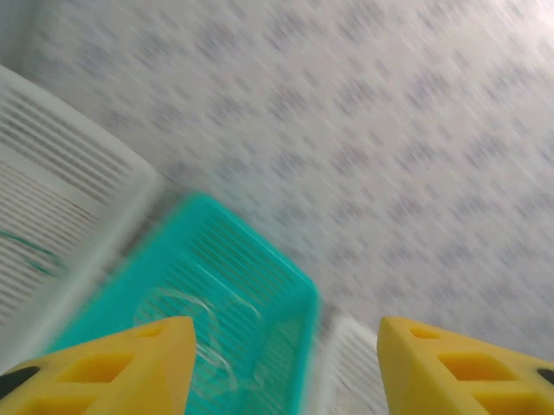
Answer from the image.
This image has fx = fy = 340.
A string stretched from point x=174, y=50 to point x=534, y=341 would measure 76 cm.
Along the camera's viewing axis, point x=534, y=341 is 61 cm out.
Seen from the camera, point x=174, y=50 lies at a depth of 43 cm.
